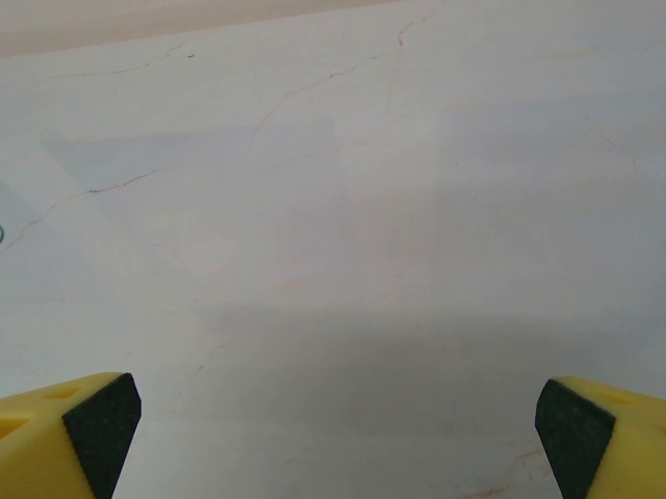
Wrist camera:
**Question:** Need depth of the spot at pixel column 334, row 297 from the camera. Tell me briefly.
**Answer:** Roughly 18.7 centimetres.

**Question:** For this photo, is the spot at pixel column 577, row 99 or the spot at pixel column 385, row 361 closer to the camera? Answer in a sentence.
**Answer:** That's the spot at pixel column 385, row 361.

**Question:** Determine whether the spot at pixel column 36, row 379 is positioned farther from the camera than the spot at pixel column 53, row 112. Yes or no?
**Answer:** no

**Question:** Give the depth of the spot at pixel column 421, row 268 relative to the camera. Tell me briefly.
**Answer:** About 18.9 centimetres from the camera.

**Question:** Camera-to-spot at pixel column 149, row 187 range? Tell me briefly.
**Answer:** 26.1 centimetres from the camera.

